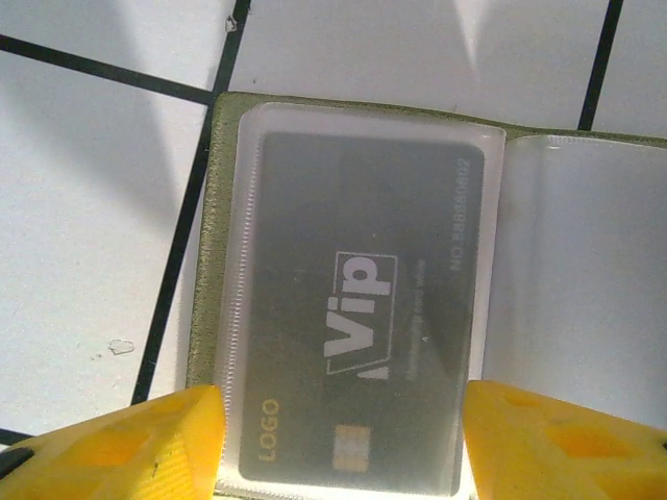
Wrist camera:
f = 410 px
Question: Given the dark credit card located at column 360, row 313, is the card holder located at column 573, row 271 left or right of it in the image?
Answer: right

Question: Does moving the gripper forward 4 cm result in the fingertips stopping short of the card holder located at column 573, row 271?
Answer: no

